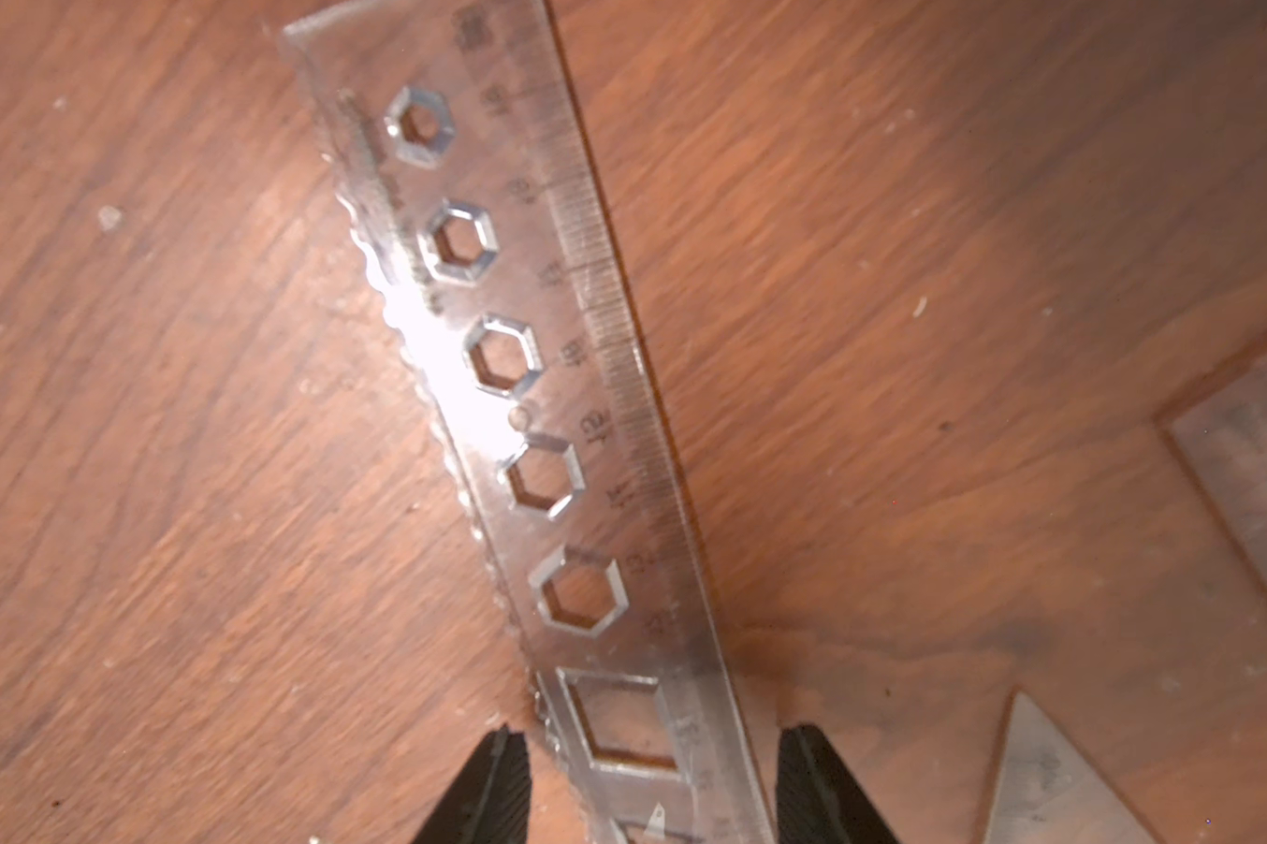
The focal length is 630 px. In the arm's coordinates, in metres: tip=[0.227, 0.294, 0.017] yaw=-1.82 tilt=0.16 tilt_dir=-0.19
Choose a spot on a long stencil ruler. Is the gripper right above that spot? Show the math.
Long stencil ruler: at (434, 79)
Where the gripper would land: (669, 730)
Offset right in the picture ≈ -0.029 m
Offset up in the picture ≈ 0.090 m
Picture right, in the arm's axes = (cos(yaw), sin(yaw)) = (cos(-1.82), sin(-1.82)) = (-0.247, -0.969)
Picture up, in the arm's axes = (-sin(yaw), cos(yaw)) = (0.969, -0.247)
Move = offset right × picture right + offset up × picture up = -0.029 × (-0.247, -0.969) + 0.090 × (0.969, -0.247) = (0.094, 0.006) m
Target = tip + move = (0.227, 0.294) + (0.094, 0.006) = (0.321, 0.300) m
Distance to move = √(0.094² + 0.006²) = 0.094 m
Lined up (within 0.02 m)? 0.094 ≥ 0.02, so no
